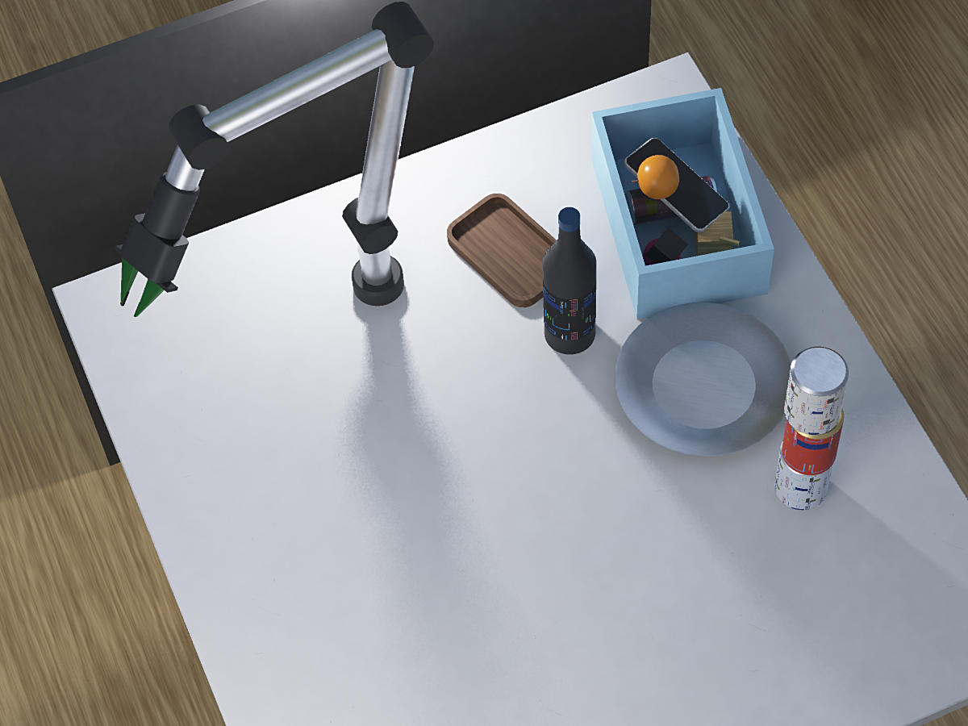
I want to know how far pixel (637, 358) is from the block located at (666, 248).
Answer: 17 centimeters
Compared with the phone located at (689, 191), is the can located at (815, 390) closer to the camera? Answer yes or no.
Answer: Yes
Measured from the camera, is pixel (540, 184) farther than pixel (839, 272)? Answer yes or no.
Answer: No
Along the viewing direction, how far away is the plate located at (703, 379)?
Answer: 322 centimeters
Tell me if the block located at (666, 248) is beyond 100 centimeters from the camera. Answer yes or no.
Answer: Yes
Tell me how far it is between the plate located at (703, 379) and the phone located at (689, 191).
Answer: 30 centimeters
